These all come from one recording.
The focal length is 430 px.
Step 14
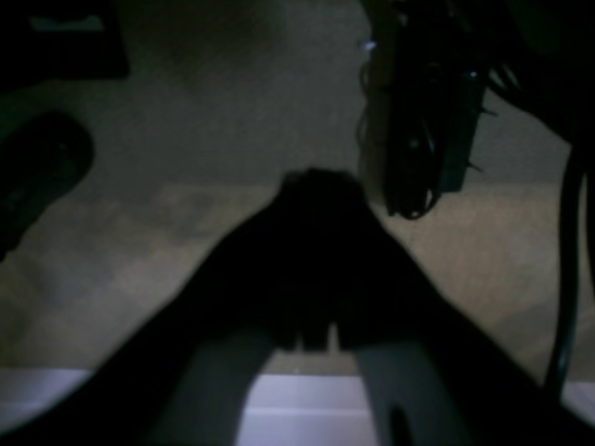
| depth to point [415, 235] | 30.7 inches. |
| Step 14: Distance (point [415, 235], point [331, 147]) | 9.4 inches. |
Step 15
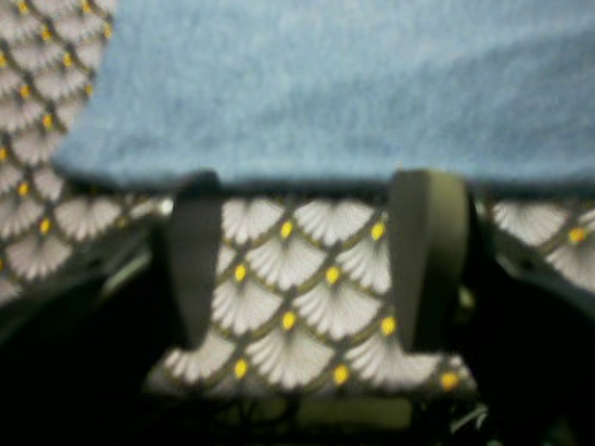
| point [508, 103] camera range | 7.7 inches. |
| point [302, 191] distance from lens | 7.8 inches. |
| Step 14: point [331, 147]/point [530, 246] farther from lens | Point [530, 246]. |
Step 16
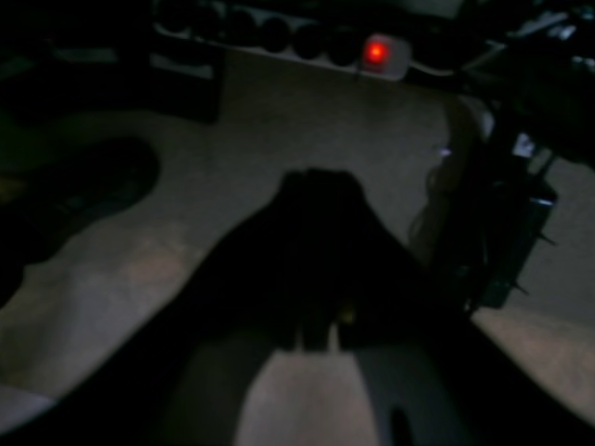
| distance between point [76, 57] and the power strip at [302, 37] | 12.1 inches. |
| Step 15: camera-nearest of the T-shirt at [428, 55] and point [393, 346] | Point [393, 346]. |
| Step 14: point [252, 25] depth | 22.4 inches. |
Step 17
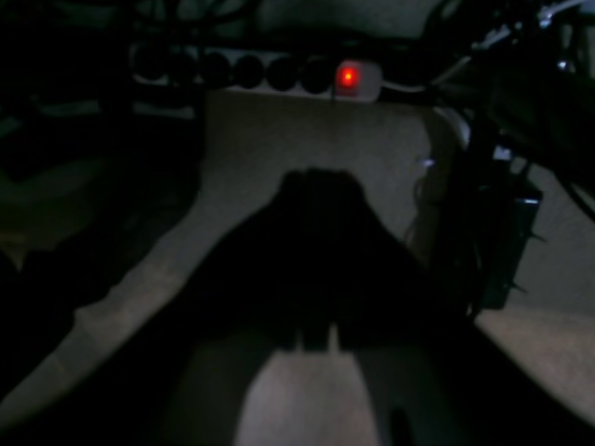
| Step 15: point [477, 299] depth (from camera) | 3.3 inches. |
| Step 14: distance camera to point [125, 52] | 22.8 inches. |
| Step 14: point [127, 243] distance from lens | 32.9 inches. |
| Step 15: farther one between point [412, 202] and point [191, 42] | Point [191, 42]. |
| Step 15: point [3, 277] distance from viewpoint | 8.1 inches. |
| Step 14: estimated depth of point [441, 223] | 30.0 inches. |
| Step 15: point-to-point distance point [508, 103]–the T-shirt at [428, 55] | 1.8 inches. |
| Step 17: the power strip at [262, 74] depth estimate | 21.0 inches. |
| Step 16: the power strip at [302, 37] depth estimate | 19.6 inches. |
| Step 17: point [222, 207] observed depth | 28.0 inches. |
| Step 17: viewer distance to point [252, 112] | 24.9 inches. |
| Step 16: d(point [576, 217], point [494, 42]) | 11.7 inches. |
